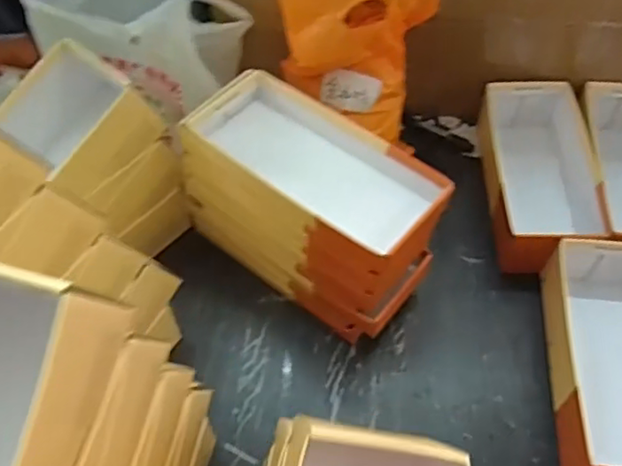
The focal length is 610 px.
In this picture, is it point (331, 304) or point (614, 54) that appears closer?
point (331, 304)

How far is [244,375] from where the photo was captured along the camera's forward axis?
0.766 meters

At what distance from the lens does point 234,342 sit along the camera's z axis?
79.1 centimetres

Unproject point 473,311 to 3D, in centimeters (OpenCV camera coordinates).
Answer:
(21.7, 10.4, 81.2)

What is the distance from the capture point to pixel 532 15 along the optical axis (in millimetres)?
897

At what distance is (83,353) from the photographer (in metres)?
0.316

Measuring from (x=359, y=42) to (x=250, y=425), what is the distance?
1.635ft

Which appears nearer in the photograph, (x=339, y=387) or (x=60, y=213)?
(x=60, y=213)

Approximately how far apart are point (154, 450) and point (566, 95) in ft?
2.511

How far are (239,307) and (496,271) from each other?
361mm

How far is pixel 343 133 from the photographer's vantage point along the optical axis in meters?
0.726

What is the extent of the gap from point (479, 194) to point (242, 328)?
1.353ft

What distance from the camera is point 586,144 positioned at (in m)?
0.850

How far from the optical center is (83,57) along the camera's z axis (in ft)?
2.338

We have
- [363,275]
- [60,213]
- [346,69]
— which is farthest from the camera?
[346,69]

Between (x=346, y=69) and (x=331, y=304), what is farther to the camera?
(x=346, y=69)

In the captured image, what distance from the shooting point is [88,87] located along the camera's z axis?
28.77 inches

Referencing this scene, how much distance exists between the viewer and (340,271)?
67.1 cm

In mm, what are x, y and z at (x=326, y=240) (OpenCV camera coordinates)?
(16, 8, 647)

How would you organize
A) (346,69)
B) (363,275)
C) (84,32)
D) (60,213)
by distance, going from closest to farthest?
(60,213)
(363,275)
(84,32)
(346,69)

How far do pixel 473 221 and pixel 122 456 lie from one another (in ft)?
2.081

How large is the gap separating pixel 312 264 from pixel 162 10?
342mm

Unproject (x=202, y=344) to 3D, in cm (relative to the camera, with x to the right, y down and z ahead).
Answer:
(-14.0, 14.4, 78.8)
